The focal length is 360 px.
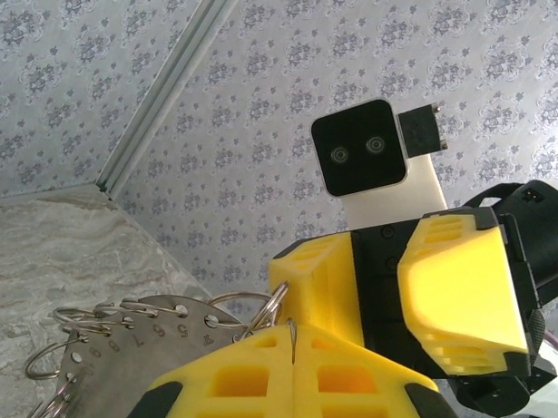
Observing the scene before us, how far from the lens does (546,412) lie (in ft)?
0.925

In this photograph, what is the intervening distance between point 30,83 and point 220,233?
43.7cm

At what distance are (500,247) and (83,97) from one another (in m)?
0.692

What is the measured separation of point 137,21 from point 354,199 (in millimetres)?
581

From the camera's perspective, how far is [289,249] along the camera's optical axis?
0.499 feet

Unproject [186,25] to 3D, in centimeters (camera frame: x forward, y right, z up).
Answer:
(69.7, -18.0, 35.7)

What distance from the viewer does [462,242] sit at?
9.3 cm

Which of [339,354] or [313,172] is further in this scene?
[313,172]

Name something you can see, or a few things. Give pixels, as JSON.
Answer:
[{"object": "split ring", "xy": [272, 302]}, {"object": "keyring", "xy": [129, 344]}]

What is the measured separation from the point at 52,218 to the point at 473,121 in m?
0.770

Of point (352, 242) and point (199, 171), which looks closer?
point (352, 242)

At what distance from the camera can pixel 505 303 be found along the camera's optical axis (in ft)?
0.295

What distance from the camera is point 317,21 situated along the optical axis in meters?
0.657

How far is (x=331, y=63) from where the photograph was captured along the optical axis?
2.182ft

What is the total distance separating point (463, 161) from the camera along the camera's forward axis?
2.059ft

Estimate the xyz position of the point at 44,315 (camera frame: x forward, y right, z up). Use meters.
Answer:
(0.505, -0.333, -0.152)

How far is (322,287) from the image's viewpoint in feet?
0.376

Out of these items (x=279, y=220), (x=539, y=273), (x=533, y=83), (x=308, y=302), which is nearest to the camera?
(x=308, y=302)
